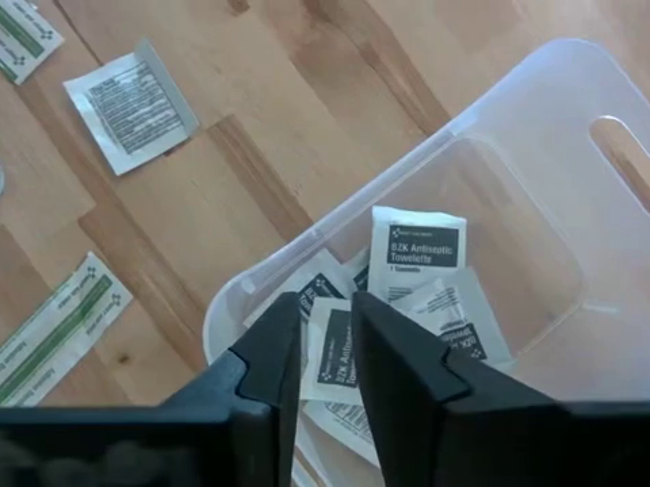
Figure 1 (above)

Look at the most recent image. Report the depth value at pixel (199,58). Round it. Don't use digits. twenty-four centimetres
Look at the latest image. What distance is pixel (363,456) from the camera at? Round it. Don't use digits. twenty-three centimetres
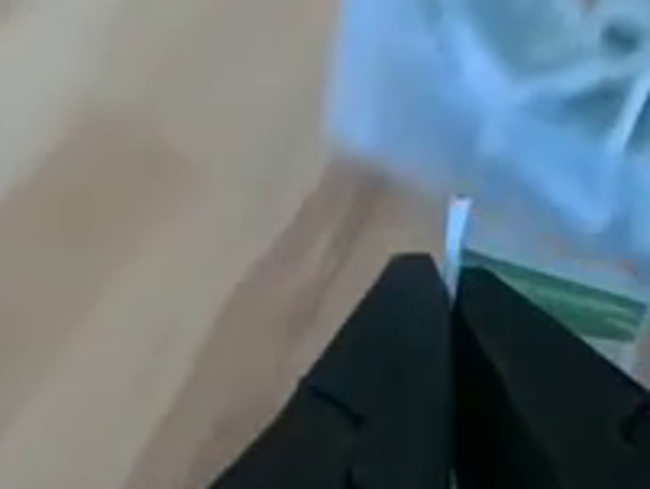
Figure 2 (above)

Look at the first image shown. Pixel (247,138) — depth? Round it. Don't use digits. twenty-four centimetres
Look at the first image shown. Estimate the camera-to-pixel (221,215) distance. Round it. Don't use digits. twenty-three centimetres
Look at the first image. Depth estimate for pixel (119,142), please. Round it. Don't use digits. twenty-two centimetres
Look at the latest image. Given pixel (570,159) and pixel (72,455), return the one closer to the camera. pixel (72,455)
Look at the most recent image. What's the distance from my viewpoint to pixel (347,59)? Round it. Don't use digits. thirty-two centimetres
